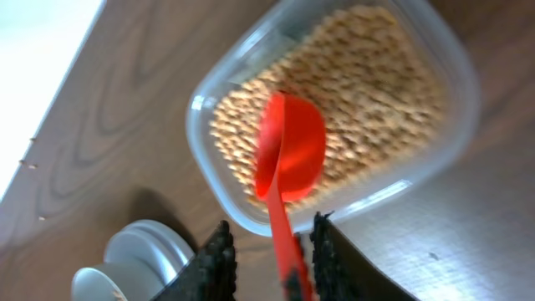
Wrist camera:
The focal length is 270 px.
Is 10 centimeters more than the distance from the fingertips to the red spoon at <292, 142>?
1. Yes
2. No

1. Yes

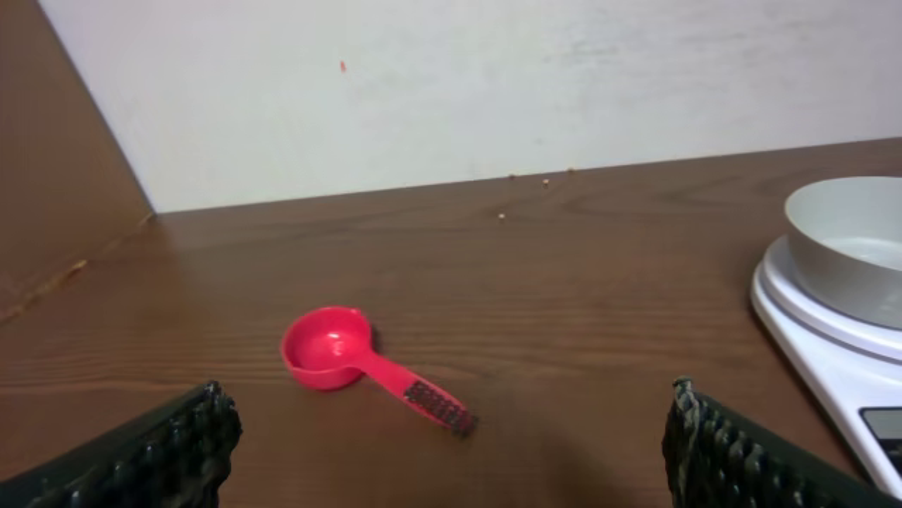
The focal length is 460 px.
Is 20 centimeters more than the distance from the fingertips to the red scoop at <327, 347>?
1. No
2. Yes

1. No

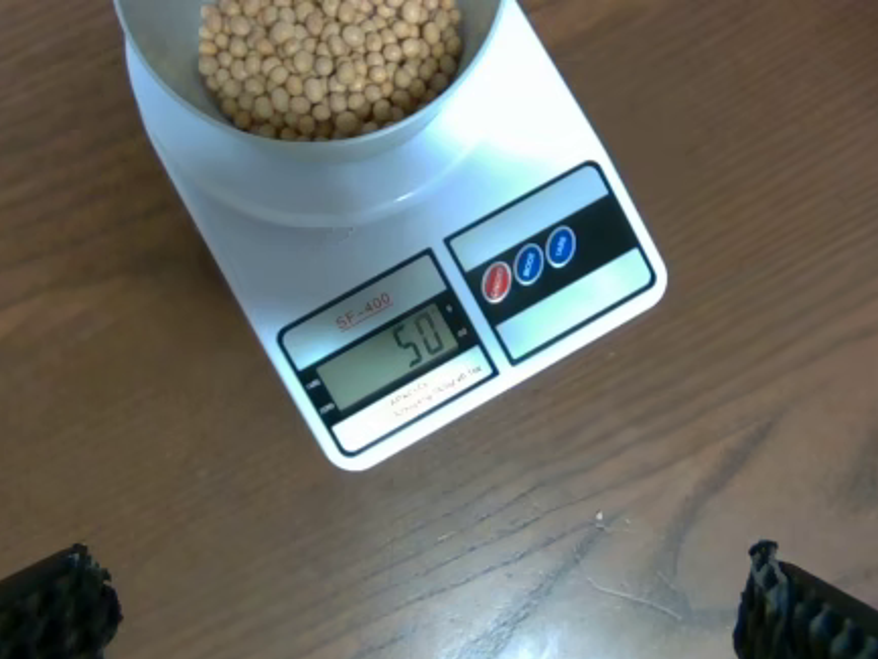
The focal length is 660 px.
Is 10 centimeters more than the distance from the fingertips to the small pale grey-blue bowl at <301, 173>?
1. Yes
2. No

2. No

